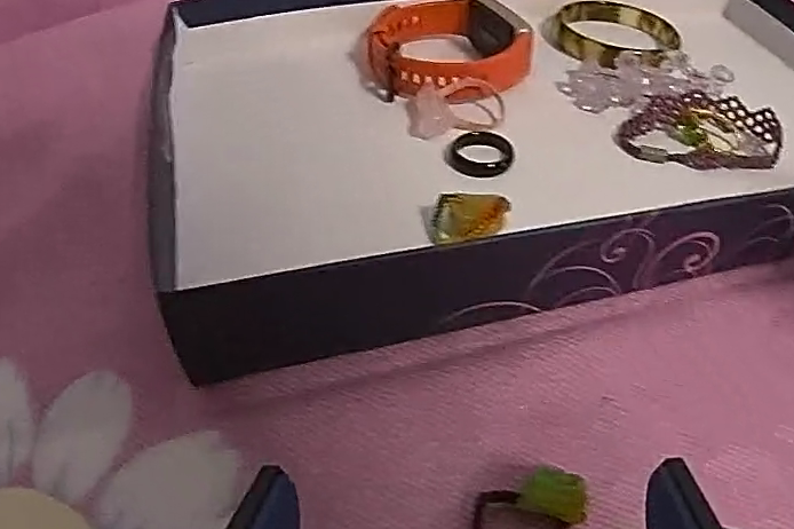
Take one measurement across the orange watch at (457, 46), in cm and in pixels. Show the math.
Actual size ≈ 6.5 cm
Endpoints: (366, 54), (533, 40)
Size in pixels = √((533 − 366)² + (54 − 40)²) = 168 px
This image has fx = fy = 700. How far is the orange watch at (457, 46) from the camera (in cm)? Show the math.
Distance = focal length × actual size / size in pixels = 700 × 6.5 / 168 = 27.1 cm
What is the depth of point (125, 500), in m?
0.140
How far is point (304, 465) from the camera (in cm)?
15.3
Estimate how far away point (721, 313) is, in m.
0.195
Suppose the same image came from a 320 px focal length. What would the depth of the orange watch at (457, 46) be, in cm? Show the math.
Distance = focal length × actual size / size in pixels = 320 × 6.5 / 168 = 12.4 cm
